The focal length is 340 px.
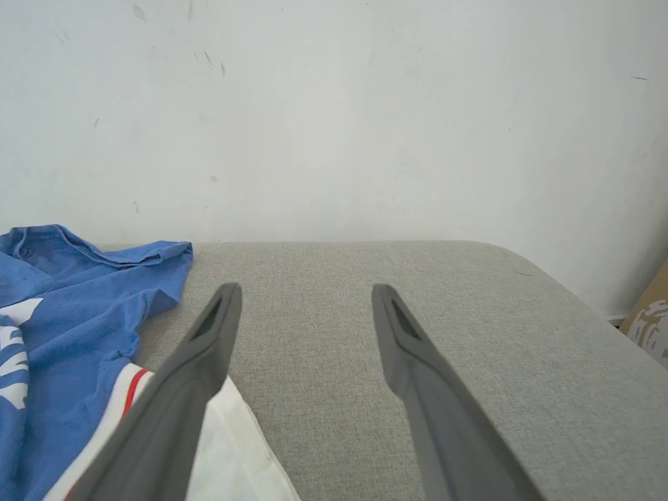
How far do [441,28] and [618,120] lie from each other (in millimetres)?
348

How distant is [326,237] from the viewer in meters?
0.601

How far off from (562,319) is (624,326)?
58.1 centimetres

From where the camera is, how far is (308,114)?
0.492 metres

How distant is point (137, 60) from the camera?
1.375ft

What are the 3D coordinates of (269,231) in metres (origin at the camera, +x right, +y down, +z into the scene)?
(-0.111, -0.033, 0.575)

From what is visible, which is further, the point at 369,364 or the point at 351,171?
the point at 351,171

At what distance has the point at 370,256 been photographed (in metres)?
0.422

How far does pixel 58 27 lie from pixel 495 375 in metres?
0.605

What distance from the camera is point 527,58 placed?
505 mm

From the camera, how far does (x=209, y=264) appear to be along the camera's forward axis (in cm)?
36.7

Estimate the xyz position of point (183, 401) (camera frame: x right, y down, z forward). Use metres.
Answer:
(-0.032, 0.032, 0.070)

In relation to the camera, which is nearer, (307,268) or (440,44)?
(307,268)

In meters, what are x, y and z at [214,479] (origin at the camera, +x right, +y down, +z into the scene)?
(-0.062, 0.119, 0.173)

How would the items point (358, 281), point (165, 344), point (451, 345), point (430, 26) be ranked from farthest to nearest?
point (430, 26) > point (358, 281) > point (451, 345) > point (165, 344)

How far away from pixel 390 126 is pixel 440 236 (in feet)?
0.737

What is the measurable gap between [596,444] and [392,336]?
23.6cm

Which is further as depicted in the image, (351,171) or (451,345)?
(351,171)

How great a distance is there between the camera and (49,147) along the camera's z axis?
0.450 meters

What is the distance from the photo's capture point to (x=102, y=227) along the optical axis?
1.713 feet

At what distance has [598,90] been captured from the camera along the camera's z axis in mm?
545

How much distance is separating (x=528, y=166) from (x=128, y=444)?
2.192 ft

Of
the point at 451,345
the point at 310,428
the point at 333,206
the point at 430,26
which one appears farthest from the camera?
the point at 333,206
